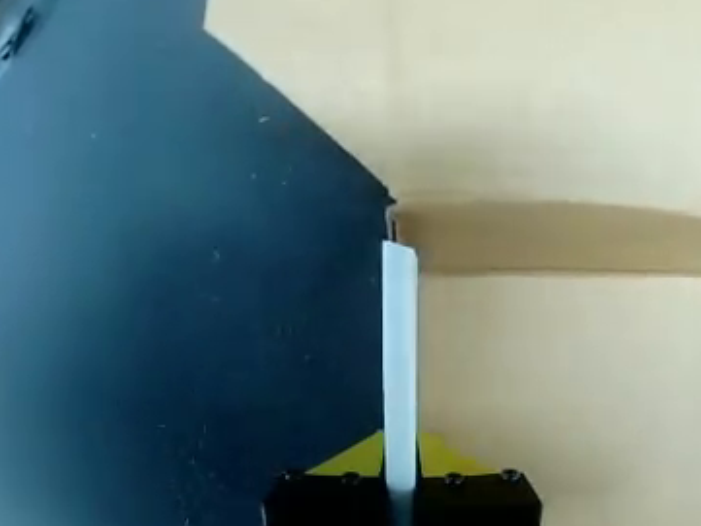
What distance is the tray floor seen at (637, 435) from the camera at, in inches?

Somewhere near 3.9 inches.

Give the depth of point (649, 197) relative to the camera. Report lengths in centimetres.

Point (649, 197) sits about 10.3 centimetres away.

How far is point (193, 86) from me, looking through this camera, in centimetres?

Around 15.6 centimetres.

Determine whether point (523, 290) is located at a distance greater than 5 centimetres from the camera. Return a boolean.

True

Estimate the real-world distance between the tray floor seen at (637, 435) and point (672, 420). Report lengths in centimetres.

It comes to 1.5 centimetres.

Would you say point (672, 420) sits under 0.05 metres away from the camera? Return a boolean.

False

